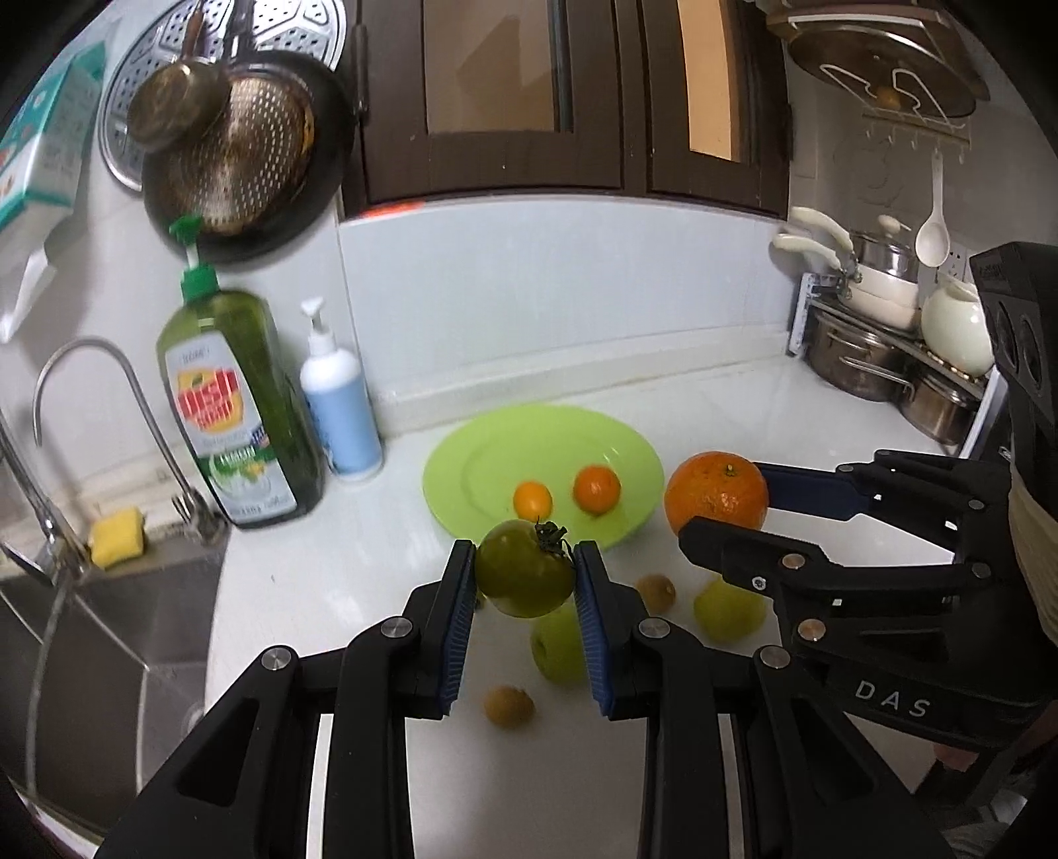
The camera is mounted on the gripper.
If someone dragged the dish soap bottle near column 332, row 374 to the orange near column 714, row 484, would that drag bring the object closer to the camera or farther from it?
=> Closer.
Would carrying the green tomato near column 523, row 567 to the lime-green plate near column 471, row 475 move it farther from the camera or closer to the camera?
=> Farther.
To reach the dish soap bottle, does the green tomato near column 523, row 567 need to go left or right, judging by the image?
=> Left.
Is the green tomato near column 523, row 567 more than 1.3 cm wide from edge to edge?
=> Yes.
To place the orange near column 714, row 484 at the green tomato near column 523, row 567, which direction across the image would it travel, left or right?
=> Left.
